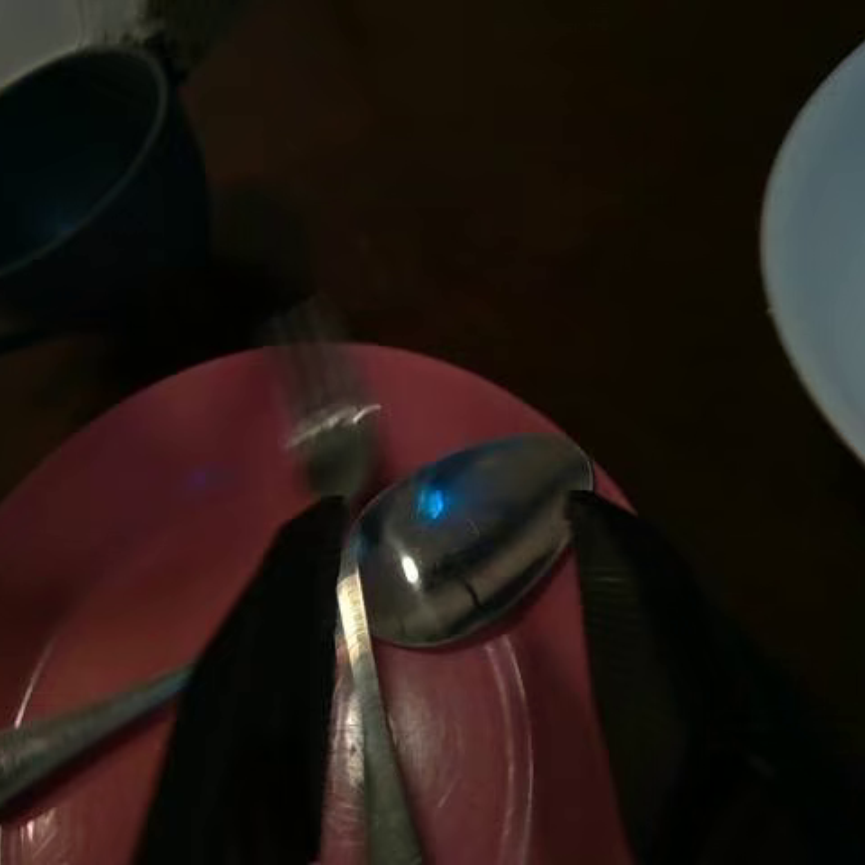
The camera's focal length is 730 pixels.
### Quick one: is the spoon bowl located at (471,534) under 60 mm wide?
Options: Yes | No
Yes

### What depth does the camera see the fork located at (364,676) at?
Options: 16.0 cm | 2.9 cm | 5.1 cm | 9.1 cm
16.0 cm

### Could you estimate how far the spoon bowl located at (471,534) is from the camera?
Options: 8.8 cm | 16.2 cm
16.2 cm

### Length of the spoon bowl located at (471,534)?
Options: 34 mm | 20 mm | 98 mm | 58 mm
58 mm

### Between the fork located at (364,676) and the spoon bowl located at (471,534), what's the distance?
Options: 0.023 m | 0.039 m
0.039 m

